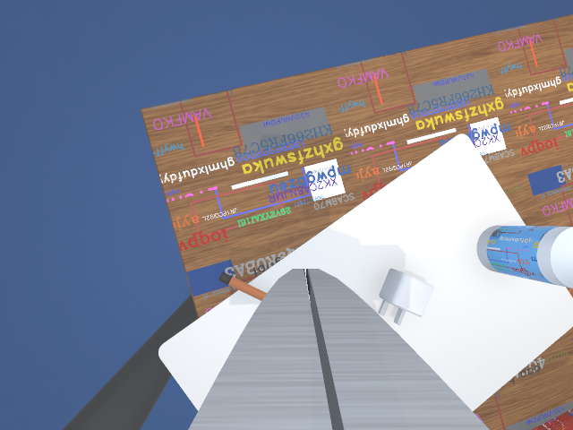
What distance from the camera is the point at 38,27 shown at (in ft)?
3.18

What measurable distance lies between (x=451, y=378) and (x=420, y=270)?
13.9cm

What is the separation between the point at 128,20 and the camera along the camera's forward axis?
3.284 feet

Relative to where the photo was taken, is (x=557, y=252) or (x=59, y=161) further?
(x=59, y=161)

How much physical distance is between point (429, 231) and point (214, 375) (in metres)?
0.31

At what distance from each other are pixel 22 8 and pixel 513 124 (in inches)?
60.92

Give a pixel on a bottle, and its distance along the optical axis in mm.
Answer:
(529, 253), 269 mm

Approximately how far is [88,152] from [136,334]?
69.8 cm

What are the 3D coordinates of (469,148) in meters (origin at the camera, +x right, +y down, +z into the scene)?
(0.235, -0.086, 0.337)

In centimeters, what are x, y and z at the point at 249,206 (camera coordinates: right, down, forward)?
(-4.4, -1.0, 31.0)

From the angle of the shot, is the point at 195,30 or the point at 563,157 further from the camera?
the point at 195,30

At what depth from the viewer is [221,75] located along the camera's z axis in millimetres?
1031

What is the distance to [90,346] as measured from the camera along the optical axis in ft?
3.15

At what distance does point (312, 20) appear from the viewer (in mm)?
1072

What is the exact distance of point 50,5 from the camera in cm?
97.5

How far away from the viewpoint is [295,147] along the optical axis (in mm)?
317

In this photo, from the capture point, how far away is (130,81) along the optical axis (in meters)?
1.00

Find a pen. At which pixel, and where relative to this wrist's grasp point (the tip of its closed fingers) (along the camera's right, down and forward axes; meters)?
(242, 286), offset (-0.059, 0.050, 0.158)

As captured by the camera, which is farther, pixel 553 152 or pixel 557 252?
pixel 553 152

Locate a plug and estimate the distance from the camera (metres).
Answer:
(405, 295), 0.285 metres
